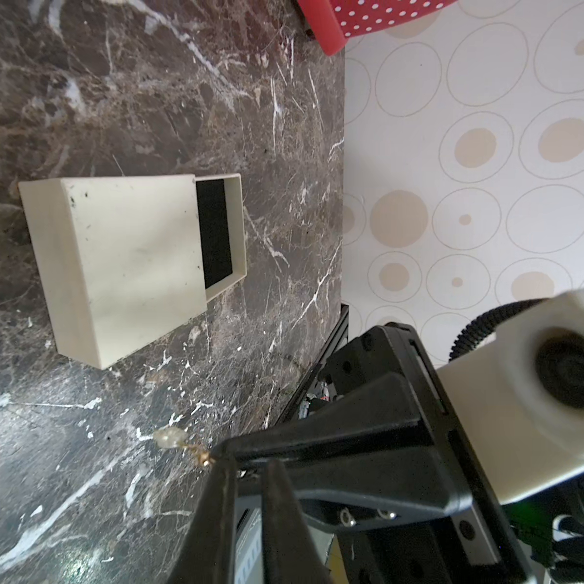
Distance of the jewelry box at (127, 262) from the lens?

153 mm

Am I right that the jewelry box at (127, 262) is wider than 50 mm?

Yes

